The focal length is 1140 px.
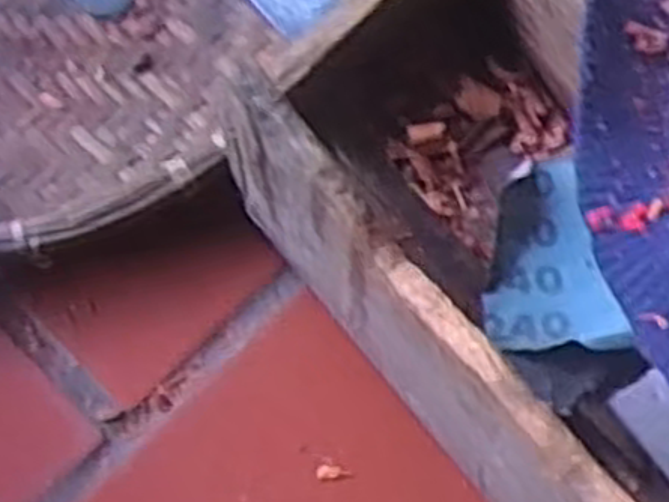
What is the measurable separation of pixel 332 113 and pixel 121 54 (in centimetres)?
10.2

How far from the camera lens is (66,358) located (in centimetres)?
38.0

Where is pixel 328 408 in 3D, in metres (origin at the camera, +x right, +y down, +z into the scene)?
(-0.002, 0.052, 0.375)

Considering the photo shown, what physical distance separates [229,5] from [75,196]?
3.56 inches

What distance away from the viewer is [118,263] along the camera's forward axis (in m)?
0.411

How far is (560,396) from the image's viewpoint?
315 mm

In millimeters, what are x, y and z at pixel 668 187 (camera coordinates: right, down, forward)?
(73, -14, 252)

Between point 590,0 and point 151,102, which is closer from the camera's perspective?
point 590,0

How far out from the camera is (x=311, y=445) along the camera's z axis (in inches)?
14.65

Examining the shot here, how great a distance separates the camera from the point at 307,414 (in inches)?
14.75

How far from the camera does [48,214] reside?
372mm

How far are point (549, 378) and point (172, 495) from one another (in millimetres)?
132

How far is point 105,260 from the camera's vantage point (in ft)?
1.337

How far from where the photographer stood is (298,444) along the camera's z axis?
1.221ft

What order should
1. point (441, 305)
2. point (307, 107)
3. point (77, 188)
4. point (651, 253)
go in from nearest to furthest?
1. point (651, 253)
2. point (441, 305)
3. point (307, 107)
4. point (77, 188)

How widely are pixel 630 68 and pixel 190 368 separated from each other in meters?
0.178

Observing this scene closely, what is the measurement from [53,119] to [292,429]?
13.9 cm

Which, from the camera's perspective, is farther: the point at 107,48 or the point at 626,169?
the point at 107,48

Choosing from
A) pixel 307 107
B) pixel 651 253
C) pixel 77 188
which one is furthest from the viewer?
pixel 77 188

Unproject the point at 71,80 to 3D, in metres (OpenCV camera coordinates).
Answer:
(-0.094, -0.061, 0.407)

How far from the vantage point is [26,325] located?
0.380 meters

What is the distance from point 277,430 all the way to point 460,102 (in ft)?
0.398

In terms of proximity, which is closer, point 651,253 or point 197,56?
point 651,253
